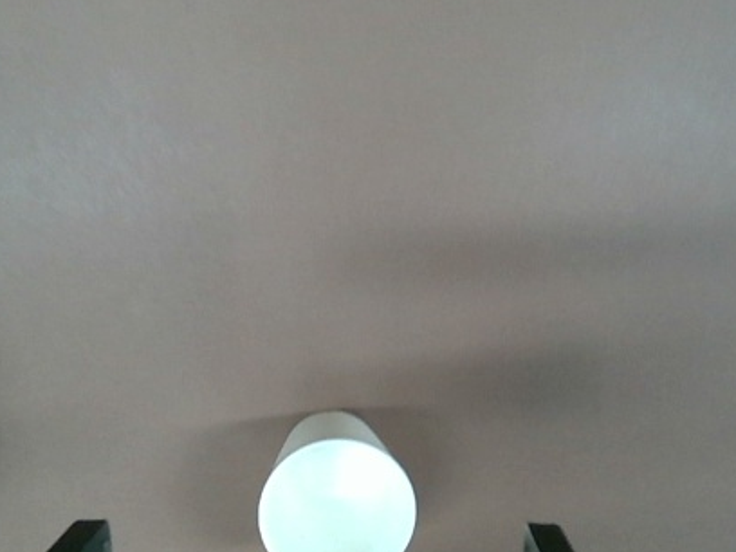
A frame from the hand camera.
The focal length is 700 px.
Please tell me the depth of the spot at 498,307 as seen from the camera.
[A] 42cm
[B] 27cm
[C] 65cm
Answer:
A
Measure how far the spot at 215,157 and the spot at 614,426 are from each other.
[A] 123cm
[B] 29cm
[C] 60cm
Answer:
B
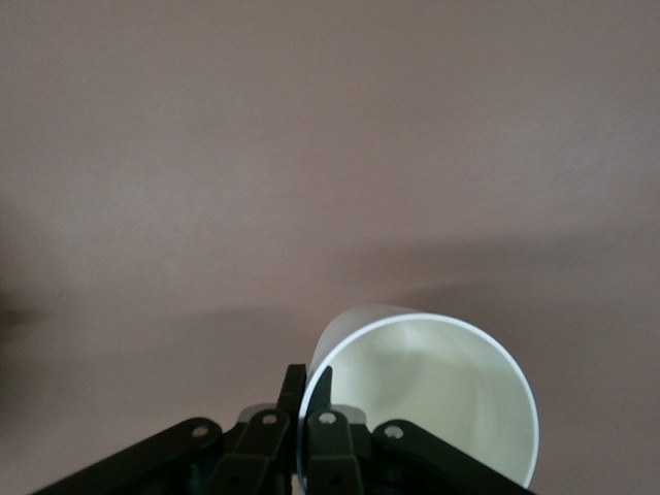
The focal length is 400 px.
Please tell me the depth of the spot at 141,38 as seen from the camera.
[A] 30cm
[B] 18cm
Answer:
A
Measure how far the spot at 419,196 and the spot at 340,217 are from each other.
[A] 27cm
[B] 13cm
[C] 6cm
Answer:
C
